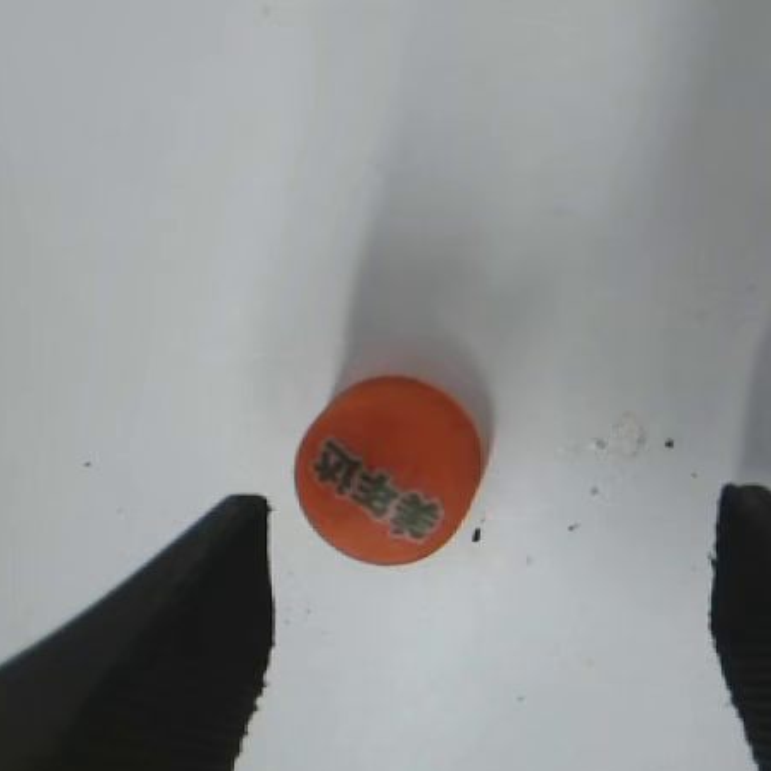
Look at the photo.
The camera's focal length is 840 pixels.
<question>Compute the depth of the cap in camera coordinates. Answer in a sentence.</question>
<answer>The z-distance from the camera to the cap is 12.1 cm.</answer>
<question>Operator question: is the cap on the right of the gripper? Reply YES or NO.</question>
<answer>NO</answer>
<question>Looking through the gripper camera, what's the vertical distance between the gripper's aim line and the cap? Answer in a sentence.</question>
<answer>In the wrist camera image, the vertical offset of the cap from the gripper's pointing line is 1.2 cm up.</answer>
